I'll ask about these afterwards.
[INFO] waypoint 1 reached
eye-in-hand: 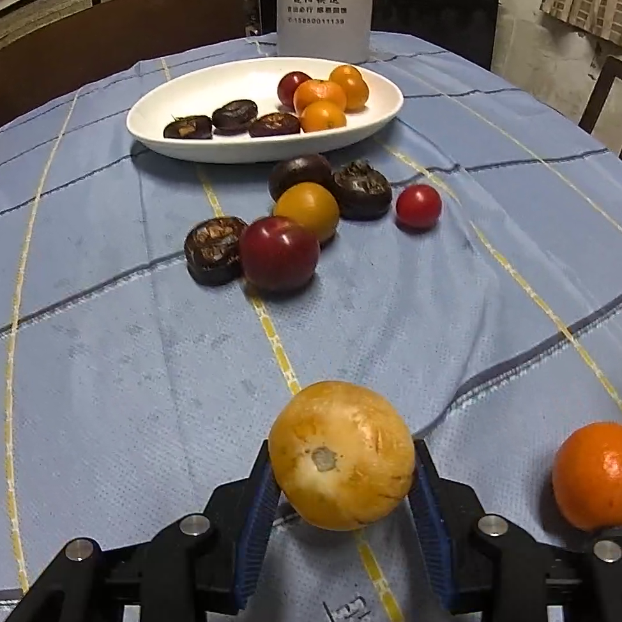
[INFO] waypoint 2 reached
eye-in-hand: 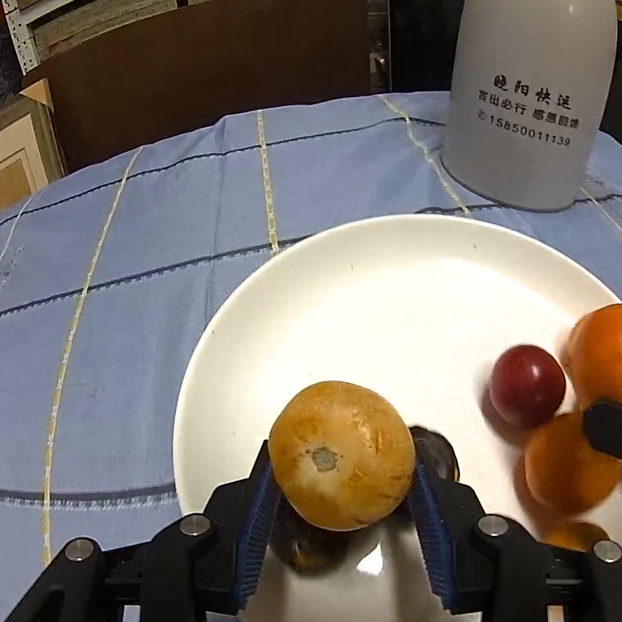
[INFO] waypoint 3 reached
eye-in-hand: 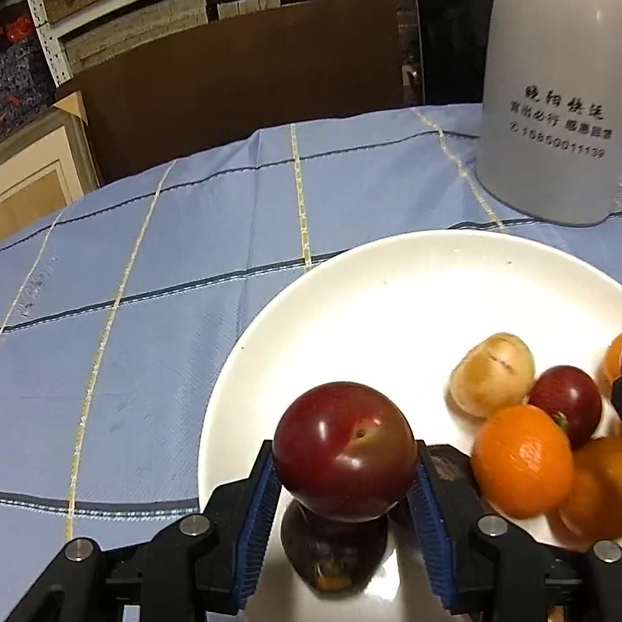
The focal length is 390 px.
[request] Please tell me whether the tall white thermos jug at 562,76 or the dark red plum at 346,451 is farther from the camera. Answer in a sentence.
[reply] The tall white thermos jug is the farther one.
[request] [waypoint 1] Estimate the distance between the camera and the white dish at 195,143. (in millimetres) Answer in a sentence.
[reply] Its depth is about 227 millimetres.
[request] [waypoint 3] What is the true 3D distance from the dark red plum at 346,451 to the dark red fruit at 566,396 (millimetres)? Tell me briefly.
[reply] 109 millimetres or so.
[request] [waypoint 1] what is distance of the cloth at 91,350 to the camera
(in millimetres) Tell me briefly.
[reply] Maybe 181 millimetres.
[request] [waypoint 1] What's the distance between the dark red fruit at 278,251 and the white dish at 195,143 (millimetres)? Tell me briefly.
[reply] Around 129 millimetres.
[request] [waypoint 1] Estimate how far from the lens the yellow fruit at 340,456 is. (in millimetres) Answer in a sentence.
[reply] It's roughly 98 millimetres from the lens.
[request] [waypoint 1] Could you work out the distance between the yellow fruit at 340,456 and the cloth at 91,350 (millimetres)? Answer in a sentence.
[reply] My estimate is 161 millimetres.
